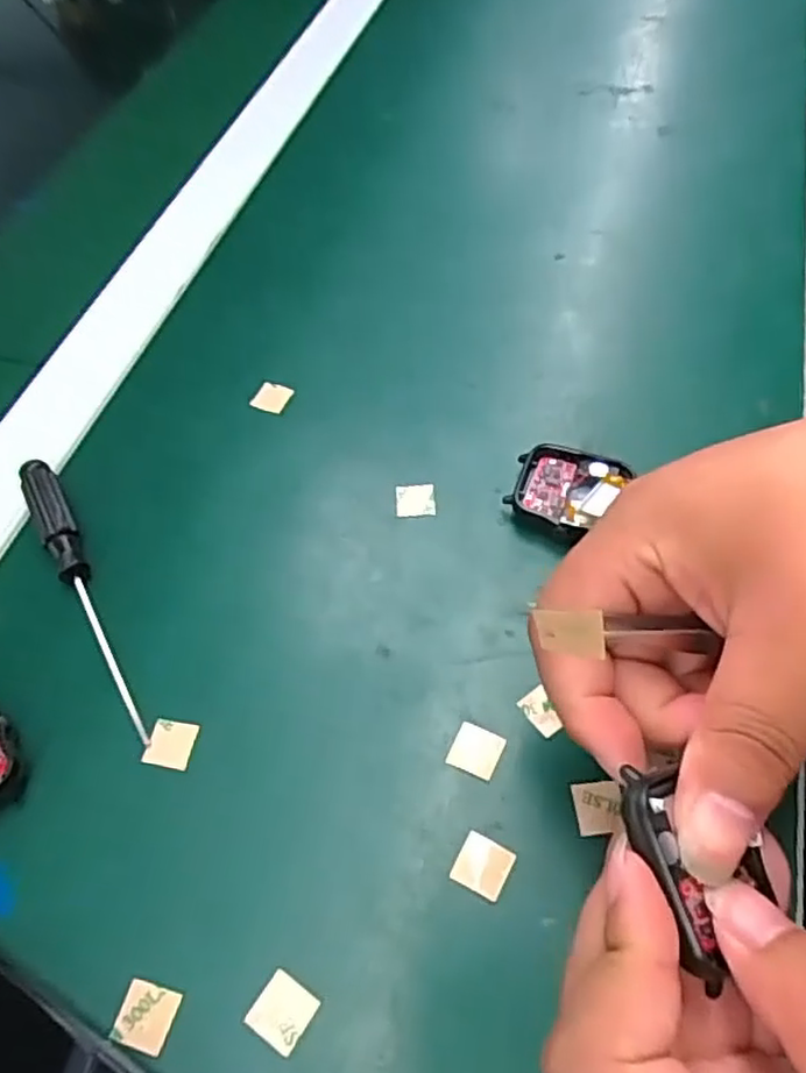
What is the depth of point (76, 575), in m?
0.279
